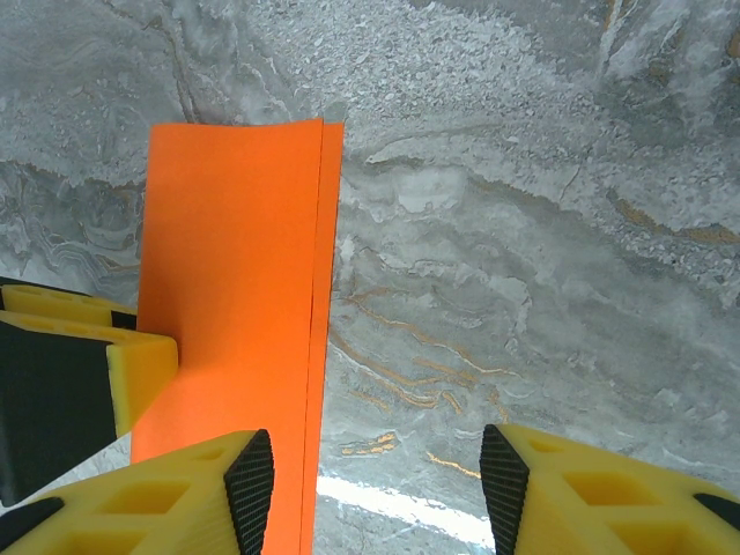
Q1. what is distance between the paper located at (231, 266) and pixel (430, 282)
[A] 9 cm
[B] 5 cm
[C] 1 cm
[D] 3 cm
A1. A

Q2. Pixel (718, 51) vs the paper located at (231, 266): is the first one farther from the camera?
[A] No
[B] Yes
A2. A

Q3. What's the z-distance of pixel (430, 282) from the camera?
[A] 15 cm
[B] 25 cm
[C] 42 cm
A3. A

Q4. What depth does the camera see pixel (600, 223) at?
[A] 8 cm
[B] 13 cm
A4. B

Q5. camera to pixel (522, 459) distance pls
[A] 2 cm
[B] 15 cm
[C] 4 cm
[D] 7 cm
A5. D

